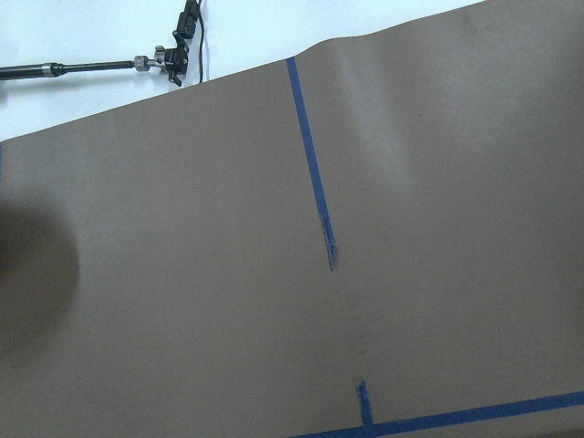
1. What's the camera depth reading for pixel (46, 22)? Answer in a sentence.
It's about 744 mm away.
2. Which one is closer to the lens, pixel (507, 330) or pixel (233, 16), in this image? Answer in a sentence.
That would be pixel (507, 330).
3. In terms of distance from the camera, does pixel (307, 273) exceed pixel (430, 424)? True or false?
true
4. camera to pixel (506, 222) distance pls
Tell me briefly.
393 mm or so.
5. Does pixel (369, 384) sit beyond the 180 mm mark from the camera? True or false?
true
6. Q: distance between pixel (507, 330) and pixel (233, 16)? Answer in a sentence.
It's about 576 mm.
